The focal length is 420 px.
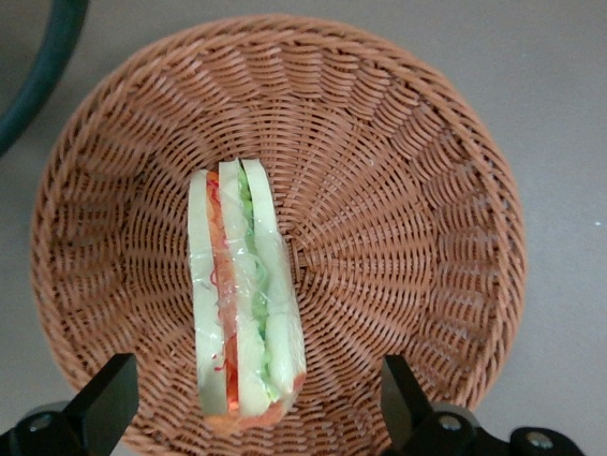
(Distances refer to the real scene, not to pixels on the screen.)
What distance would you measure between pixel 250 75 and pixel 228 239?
10.4 centimetres

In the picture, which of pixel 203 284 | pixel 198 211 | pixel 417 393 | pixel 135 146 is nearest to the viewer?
pixel 417 393

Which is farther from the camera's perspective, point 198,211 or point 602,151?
point 602,151

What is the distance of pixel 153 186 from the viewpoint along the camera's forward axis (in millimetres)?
281

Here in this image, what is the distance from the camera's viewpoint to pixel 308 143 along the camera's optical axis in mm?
274

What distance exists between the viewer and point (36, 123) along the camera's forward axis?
0.939 feet

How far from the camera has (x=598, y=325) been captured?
301 mm

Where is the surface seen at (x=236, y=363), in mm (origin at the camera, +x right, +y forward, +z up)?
(-31, 189, -62)

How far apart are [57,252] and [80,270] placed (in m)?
0.020

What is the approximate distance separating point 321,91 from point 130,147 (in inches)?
5.01

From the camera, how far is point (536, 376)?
12.12 inches

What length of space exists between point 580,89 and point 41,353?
429 millimetres

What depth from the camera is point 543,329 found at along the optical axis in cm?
30.2

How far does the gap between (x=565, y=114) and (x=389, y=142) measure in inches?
4.68

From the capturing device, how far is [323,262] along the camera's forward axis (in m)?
0.280

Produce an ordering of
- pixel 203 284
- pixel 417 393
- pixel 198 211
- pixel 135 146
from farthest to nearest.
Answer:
pixel 135 146
pixel 198 211
pixel 203 284
pixel 417 393

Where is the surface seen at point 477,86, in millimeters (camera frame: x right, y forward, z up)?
(116, 277, 94)

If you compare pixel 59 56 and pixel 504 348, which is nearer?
pixel 504 348

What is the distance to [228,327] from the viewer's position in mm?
197

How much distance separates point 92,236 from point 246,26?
164mm

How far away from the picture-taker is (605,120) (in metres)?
0.279

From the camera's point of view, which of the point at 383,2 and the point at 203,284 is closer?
the point at 203,284

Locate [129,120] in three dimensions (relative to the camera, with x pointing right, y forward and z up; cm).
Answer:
(-10.5, 24.8, 6.5)
